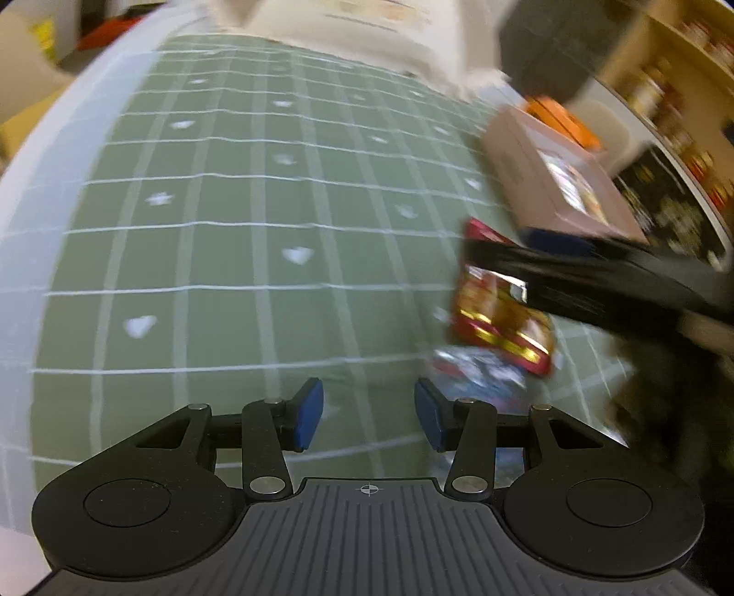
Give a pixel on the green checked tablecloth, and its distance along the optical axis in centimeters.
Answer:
[257,229], 21.1 centimeters

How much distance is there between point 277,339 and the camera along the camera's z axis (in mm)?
179

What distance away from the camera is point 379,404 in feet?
0.592

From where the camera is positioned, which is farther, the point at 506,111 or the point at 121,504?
the point at 506,111

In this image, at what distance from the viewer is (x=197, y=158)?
22.5 cm

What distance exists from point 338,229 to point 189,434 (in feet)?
0.601

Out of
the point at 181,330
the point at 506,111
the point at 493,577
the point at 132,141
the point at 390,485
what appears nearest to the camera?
the point at 493,577

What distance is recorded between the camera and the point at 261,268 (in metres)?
0.197

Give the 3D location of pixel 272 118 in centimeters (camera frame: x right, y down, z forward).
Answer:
(-8.8, -17.2, 27.8)

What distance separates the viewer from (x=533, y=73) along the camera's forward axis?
1289 mm

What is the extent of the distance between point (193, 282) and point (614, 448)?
0.202 meters

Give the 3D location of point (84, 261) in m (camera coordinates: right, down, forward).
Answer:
(-0.173, -0.026, 0.156)

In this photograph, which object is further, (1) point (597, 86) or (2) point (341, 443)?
(1) point (597, 86)

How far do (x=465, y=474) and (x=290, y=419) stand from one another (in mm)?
53

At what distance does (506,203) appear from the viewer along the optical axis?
0.335 m

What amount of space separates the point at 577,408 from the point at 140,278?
32.0 cm

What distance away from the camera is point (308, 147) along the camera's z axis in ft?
0.890

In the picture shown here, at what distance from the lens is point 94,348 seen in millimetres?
137
